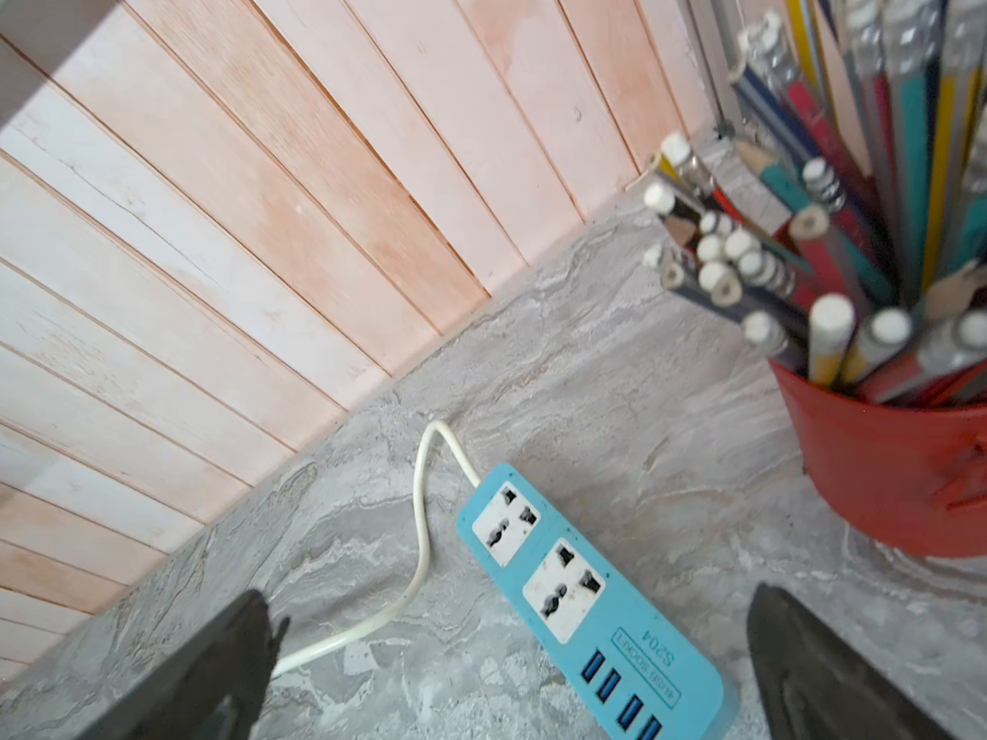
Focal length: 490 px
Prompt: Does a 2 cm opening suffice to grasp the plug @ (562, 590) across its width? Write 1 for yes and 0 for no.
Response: 0

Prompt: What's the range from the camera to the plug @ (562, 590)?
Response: 25.2 cm.

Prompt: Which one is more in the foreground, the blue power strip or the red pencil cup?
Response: The red pencil cup.

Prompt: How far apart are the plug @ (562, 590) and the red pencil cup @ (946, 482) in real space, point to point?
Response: 16.7 cm.

